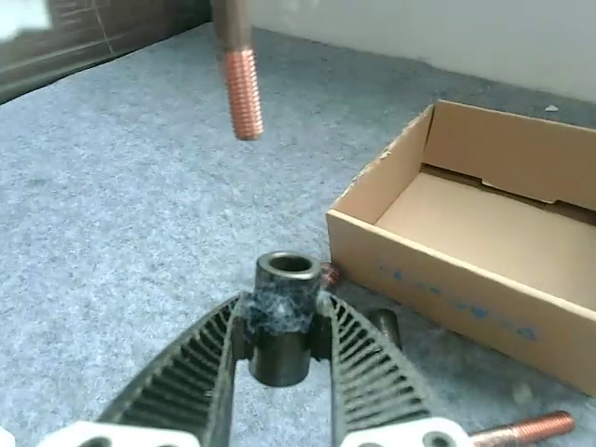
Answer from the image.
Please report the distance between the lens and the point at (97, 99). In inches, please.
Roughly 20.3 inches from the viewpoint.
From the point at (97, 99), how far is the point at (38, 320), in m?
It's about 0.340 meters.
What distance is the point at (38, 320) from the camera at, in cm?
Approximately 26.6 centimeters.
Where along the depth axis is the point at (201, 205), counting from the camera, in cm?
Somewhere near 33.7 centimeters.
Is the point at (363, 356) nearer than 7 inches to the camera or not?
Yes
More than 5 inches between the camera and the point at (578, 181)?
Yes
